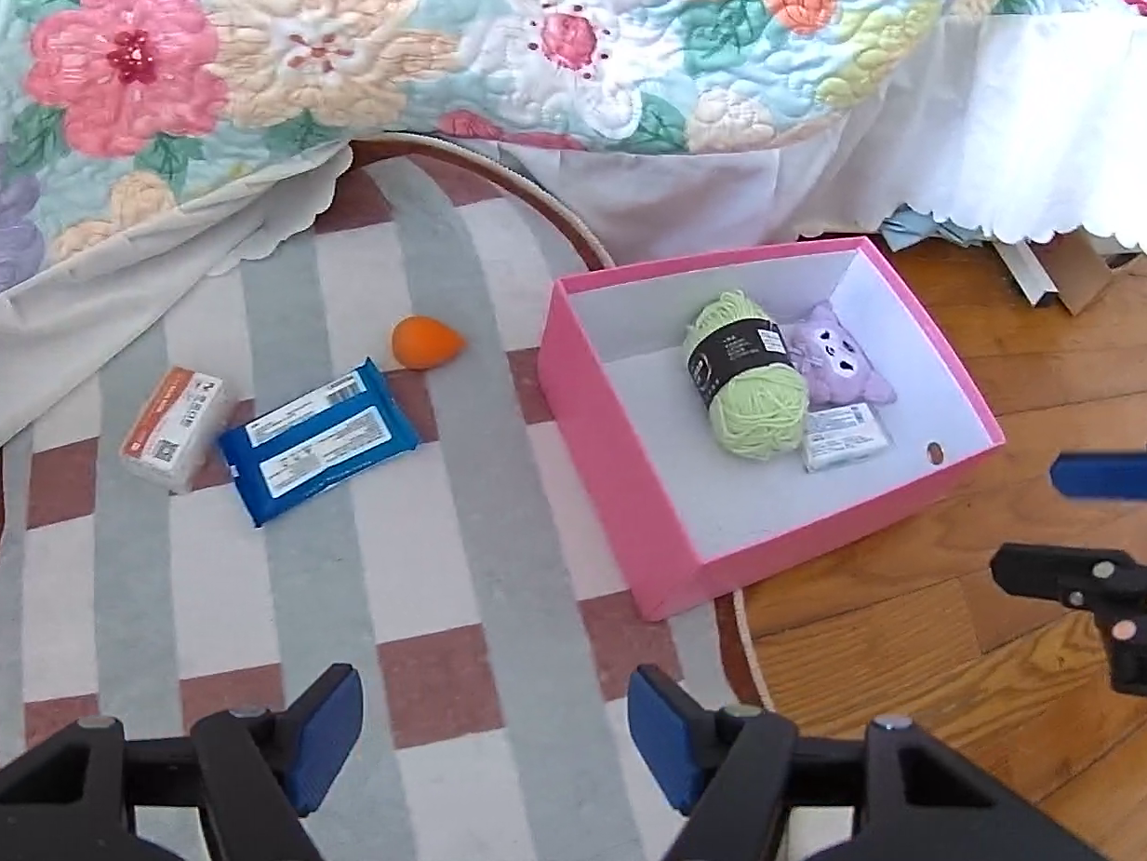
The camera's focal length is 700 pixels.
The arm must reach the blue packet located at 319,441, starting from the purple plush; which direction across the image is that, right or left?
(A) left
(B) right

A

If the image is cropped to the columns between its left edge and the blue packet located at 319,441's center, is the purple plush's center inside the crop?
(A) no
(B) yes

A

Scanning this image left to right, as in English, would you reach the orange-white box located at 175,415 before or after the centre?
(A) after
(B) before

B

